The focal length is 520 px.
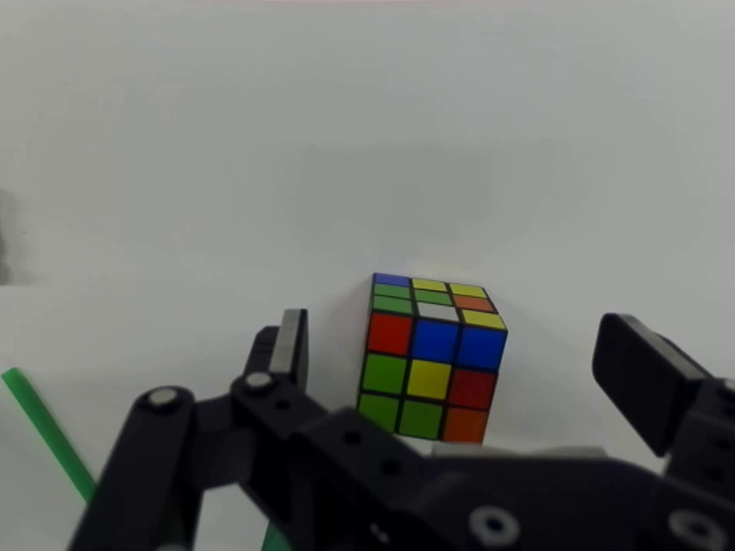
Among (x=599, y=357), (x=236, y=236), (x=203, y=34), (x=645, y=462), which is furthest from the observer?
(x=645, y=462)

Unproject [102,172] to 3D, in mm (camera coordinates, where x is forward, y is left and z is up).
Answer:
(244, 127, 49)

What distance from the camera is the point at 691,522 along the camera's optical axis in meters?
0.072

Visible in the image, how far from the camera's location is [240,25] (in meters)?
0.225

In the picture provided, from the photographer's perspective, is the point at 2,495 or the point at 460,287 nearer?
the point at 460,287

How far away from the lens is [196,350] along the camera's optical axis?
27.0 centimetres

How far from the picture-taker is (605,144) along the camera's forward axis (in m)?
0.238

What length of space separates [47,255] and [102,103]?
0.271ft

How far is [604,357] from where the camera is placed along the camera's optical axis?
163mm

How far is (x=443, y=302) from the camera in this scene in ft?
0.741

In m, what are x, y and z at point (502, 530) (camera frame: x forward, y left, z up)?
(0.071, -0.018, -0.034)

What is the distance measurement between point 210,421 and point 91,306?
0.189 meters

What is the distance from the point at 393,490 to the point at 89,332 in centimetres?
24.1

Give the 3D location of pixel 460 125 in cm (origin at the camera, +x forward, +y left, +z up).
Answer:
(23.6, -4.1, 6.7)

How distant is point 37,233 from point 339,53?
0.564 ft

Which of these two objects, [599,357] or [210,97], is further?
[210,97]

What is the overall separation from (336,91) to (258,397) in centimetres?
16.3

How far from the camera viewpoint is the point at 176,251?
0.255 metres

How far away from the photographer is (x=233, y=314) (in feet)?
0.866

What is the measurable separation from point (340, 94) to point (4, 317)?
0.688 ft

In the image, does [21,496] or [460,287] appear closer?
[460,287]

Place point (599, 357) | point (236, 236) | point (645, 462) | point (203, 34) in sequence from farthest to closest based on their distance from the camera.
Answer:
point (645, 462) > point (236, 236) > point (203, 34) > point (599, 357)

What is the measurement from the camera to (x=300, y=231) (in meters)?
0.251
